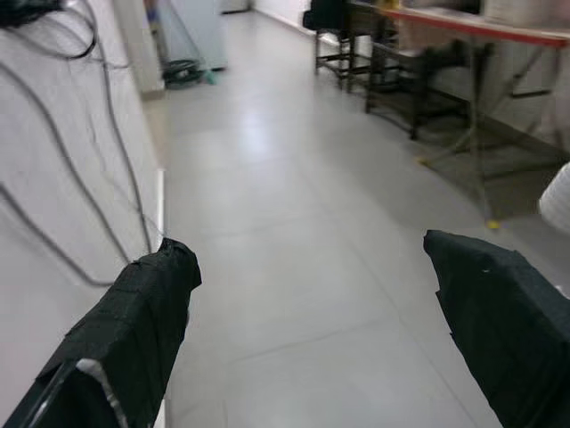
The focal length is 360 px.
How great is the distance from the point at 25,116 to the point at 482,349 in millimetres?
544

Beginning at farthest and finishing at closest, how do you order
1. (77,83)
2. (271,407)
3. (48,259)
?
(271,407) > (77,83) > (48,259)

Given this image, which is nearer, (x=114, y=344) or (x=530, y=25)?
(x=114, y=344)

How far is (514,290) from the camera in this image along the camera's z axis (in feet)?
0.234

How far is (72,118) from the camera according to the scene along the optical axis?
2.036 ft

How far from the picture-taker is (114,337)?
0.064 m

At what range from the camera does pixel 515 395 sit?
0.230ft

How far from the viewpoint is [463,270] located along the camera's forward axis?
0.284ft

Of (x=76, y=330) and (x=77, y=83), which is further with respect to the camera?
(x=77, y=83)

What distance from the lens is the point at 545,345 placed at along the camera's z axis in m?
0.064

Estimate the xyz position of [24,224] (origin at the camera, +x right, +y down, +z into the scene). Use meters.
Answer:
(-0.292, 0.010, 0.407)

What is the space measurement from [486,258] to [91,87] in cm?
87.3

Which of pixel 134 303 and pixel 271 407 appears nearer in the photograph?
pixel 134 303

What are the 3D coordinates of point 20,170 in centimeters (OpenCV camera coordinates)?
(-30.5, -5.0, 41.8)

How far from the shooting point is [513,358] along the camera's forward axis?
0.234ft

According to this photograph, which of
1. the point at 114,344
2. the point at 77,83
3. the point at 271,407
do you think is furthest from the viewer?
the point at 271,407

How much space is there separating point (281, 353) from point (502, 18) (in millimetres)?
1084

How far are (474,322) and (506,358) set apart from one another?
0.41 inches

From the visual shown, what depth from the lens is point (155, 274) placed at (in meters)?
0.082

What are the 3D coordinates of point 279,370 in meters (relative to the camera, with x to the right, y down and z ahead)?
(-0.021, 0.399, 0.944)

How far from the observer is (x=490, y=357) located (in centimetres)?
7.7

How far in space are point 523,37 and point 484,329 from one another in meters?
1.107

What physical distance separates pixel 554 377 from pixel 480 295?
0.76 inches
